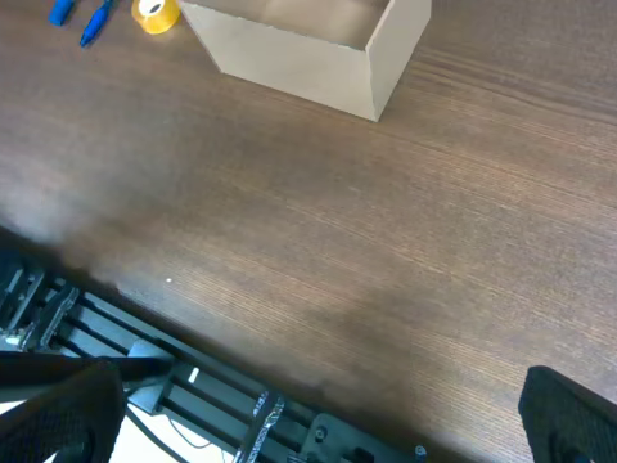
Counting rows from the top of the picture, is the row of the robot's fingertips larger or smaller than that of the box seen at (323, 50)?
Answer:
Larger.
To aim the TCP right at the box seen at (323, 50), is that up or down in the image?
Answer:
Up.
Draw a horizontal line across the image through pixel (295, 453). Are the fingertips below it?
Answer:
Nope.
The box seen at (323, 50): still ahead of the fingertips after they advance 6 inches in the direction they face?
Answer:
Yep.
